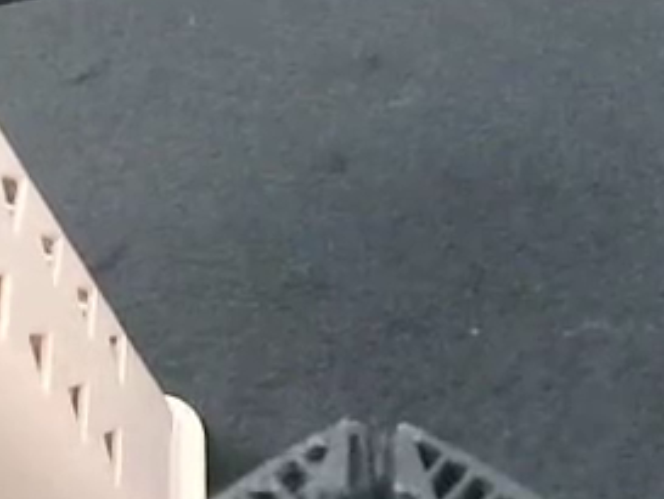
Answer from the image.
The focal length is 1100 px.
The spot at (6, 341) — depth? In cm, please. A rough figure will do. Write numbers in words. nineteen centimetres
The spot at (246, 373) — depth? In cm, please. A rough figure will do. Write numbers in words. twenty-eight centimetres
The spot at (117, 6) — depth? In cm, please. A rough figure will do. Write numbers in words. forty-one centimetres
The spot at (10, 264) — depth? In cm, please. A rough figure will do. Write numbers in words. twenty centimetres
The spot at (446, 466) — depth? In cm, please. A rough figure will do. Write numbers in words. twelve centimetres
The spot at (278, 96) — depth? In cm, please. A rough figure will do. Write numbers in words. thirty-five centimetres
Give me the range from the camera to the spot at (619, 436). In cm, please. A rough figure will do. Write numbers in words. twenty-four centimetres
